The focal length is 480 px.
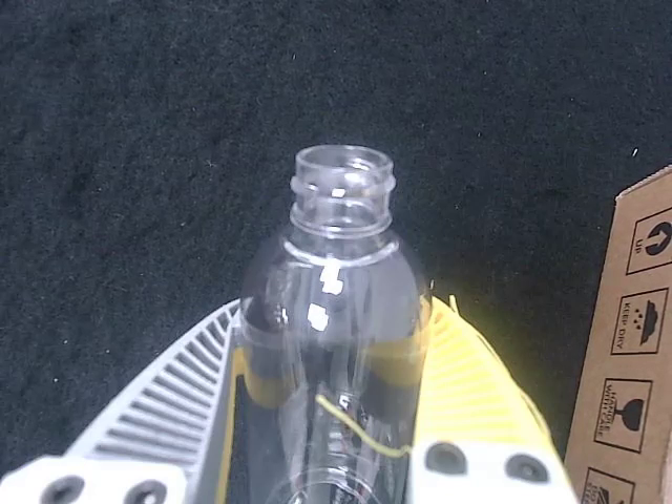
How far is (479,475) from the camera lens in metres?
0.075

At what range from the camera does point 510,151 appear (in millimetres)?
201

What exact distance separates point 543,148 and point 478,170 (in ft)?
0.101

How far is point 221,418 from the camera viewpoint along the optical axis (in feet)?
0.309

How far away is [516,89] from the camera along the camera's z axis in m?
0.208

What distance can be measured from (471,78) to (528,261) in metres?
0.083

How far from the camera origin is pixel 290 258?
10.8cm

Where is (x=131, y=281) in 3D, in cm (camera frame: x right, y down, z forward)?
(-7.1, 1.3, 17.7)

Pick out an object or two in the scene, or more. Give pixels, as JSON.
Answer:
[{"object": "uncapped bottle", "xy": [343, 189]}]

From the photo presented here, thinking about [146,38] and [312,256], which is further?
[146,38]

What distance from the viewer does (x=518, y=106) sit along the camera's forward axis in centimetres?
20.6

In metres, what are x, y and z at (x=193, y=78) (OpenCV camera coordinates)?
(-0.053, -0.069, 0.198)

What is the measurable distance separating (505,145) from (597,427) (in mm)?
114

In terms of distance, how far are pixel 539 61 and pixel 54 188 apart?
0.684 ft

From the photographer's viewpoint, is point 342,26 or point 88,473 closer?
point 88,473

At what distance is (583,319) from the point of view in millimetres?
187

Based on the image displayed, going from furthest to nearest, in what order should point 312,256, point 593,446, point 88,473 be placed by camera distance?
point 593,446 → point 312,256 → point 88,473

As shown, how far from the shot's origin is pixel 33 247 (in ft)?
0.580
